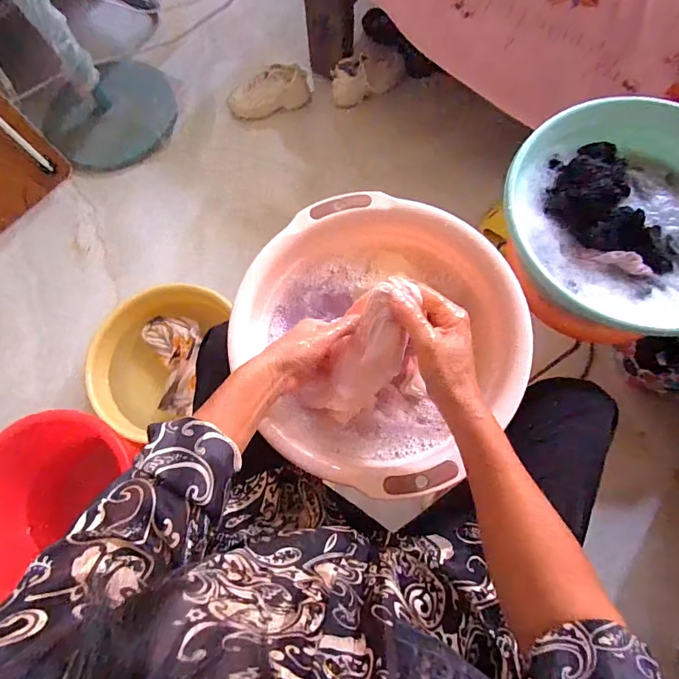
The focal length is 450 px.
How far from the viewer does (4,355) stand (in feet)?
3.835

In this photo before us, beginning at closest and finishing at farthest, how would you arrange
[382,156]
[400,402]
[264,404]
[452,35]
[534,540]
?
[534,540], [264,404], [400,402], [452,35], [382,156]

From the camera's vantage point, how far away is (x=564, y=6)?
0.794 m

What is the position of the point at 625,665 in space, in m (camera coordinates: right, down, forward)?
(0.198, 0.226, 0.309)

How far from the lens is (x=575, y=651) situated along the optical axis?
318mm

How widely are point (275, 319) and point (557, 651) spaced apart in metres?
0.469

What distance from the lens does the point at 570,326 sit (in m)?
0.687

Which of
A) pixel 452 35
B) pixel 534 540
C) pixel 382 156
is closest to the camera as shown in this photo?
pixel 534 540

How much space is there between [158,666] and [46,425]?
74.2 cm

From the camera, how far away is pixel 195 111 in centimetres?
139.7

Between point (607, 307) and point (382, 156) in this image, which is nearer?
point (607, 307)

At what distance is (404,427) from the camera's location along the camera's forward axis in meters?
0.569

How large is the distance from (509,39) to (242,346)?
81.1cm

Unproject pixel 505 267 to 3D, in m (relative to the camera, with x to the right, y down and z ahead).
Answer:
(0.207, -0.089, 0.554)

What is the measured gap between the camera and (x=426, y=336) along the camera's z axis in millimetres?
418

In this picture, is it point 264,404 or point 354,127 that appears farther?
point 354,127

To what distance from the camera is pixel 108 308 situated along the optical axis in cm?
117.9

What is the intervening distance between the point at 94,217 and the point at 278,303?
87.5cm

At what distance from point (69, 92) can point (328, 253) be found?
3.648ft

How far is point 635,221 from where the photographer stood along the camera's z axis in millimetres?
608

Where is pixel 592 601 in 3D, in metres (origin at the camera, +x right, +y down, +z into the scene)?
(0.192, 0.199, 0.338)

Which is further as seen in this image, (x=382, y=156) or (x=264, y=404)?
(x=382, y=156)

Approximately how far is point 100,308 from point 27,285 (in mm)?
202
